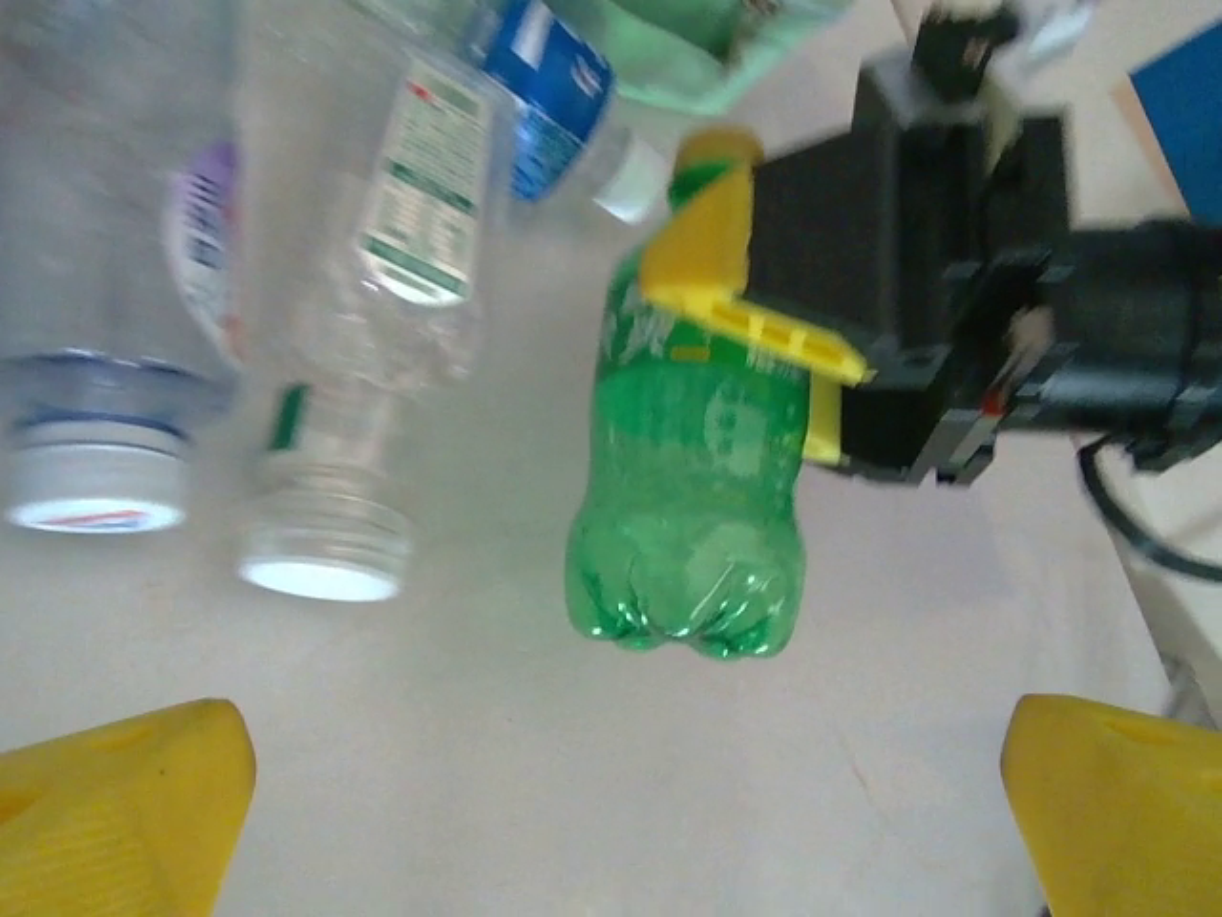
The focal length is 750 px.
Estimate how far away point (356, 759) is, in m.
0.210
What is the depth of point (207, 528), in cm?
20.4
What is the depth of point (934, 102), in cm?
21.3
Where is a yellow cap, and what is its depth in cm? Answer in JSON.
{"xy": [715, 144], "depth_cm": 22.8}
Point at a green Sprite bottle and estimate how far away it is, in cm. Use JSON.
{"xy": [684, 543], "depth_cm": 17.8}
